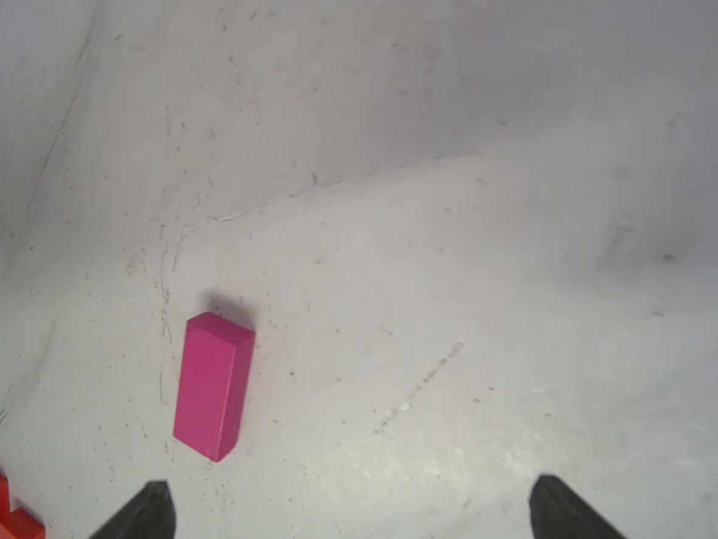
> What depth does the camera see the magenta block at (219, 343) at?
0.181 metres
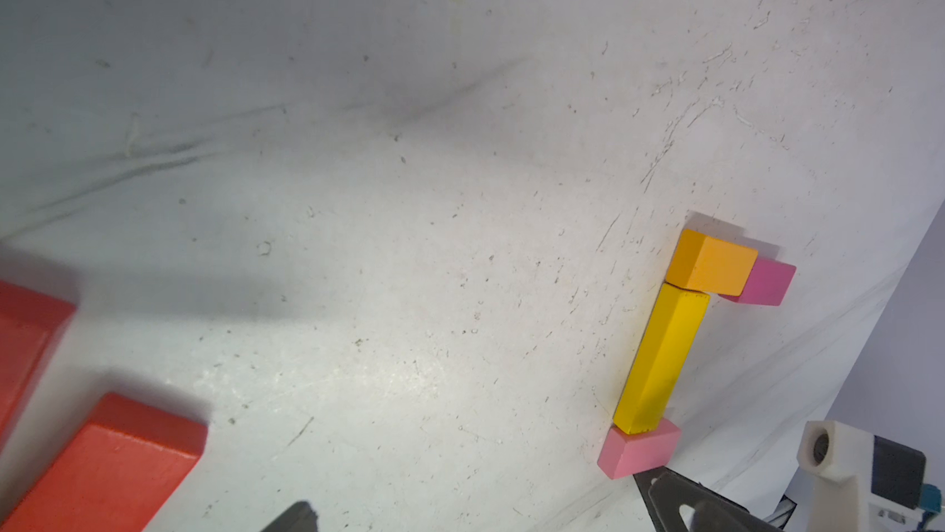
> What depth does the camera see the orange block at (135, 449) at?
0.107 metres
